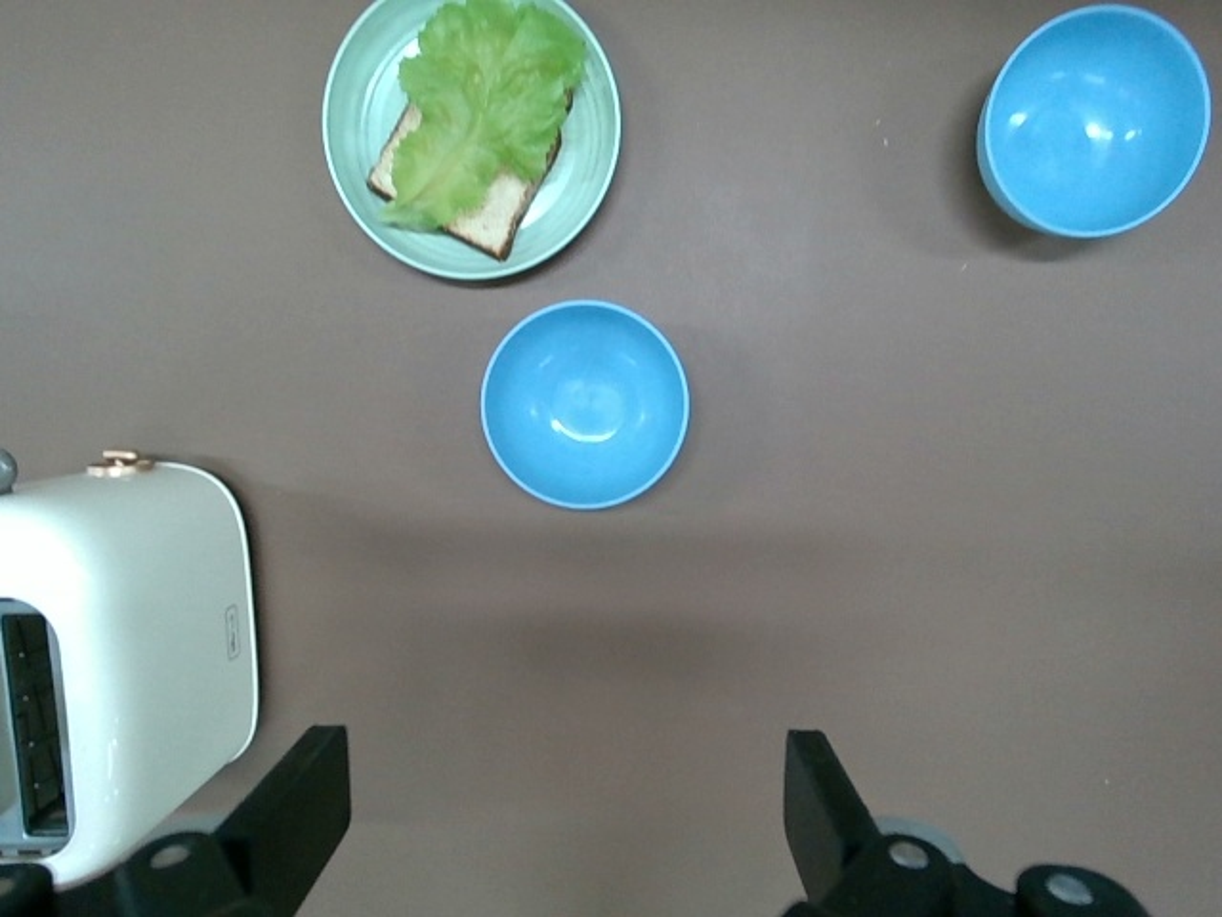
Can I get the width of the blue bowl seen at (583, 402) (centimetres)?
Answer:
13.5
How far back from the lens is the white toaster seen at (128, 673) (centimetres)?
Answer:
41.5
